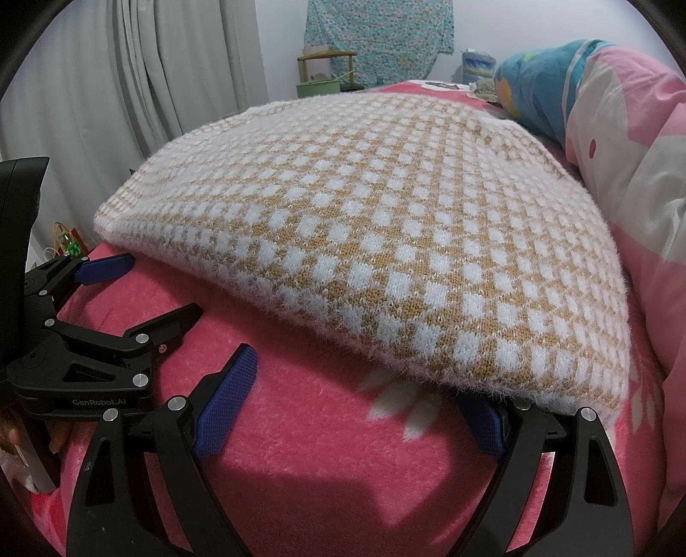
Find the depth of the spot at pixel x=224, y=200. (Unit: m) 0.103 m
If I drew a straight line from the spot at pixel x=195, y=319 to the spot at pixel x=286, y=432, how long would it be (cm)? 7.9 cm
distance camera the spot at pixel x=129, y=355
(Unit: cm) 8.7 cm
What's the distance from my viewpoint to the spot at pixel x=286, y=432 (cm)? 8.7 cm
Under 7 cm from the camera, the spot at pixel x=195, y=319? No
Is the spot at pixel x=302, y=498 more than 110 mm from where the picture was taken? No
